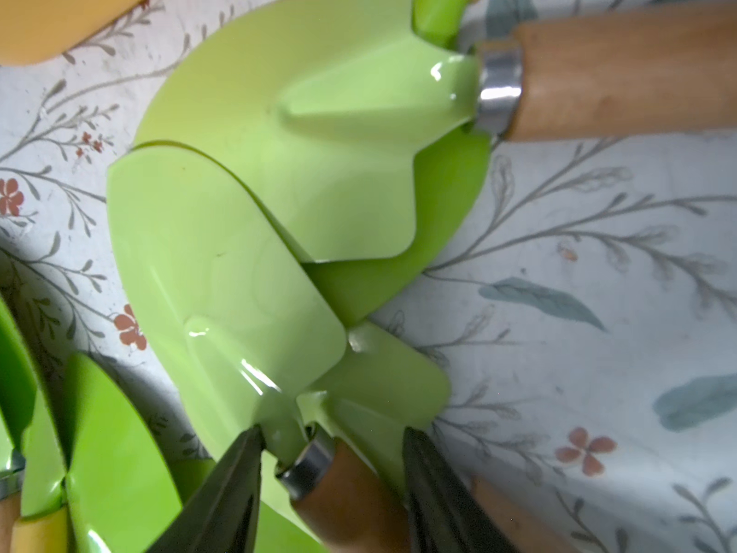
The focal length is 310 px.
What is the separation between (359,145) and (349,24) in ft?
0.080

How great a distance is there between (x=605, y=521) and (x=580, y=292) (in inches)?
2.74

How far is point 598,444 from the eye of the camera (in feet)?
0.338

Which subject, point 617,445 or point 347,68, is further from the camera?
point 617,445

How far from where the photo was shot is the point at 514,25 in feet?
0.284

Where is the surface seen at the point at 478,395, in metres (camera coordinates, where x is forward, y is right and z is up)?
(0.105, 0.035, -0.036)

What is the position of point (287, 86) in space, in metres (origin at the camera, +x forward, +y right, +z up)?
(0.071, -0.019, 0.042)

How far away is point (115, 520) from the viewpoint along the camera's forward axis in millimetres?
115

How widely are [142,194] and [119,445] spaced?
10.1cm

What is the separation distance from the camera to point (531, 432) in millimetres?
105

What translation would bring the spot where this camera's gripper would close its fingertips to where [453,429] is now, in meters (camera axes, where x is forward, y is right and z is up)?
(0.012, 0.037, 0.002)

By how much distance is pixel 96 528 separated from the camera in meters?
0.116

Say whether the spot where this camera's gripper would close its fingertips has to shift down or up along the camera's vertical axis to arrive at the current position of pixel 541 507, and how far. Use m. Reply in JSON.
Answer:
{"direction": "down", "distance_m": 0.021}

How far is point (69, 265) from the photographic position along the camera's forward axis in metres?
0.116

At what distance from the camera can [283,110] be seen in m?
0.072

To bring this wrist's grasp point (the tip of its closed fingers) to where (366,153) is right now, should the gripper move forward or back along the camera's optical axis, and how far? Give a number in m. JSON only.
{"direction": "back", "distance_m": 0.021}

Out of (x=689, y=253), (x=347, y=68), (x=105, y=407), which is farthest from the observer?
(x=105, y=407)

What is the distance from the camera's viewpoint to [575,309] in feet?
0.319

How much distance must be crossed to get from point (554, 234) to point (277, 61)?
0.281 ft

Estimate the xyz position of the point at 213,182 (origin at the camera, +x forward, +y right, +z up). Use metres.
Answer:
(0.076, -0.040, 0.023)

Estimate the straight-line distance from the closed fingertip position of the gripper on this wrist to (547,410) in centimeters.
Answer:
6.6

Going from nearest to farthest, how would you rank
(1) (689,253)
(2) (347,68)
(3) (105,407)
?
(2) (347,68)
(1) (689,253)
(3) (105,407)

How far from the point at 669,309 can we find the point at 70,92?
207mm

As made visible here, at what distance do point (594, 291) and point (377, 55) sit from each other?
0.084 meters

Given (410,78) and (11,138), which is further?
(11,138)

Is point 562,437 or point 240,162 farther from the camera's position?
point 562,437

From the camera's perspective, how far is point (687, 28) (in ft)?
0.219
